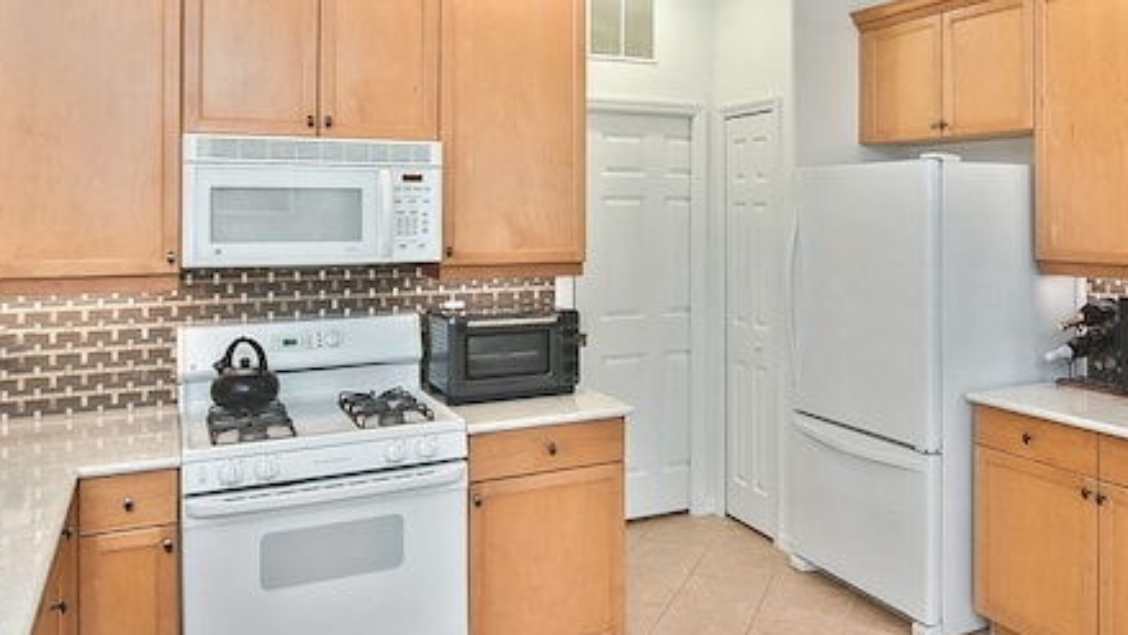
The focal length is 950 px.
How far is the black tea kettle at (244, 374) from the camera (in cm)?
278.5
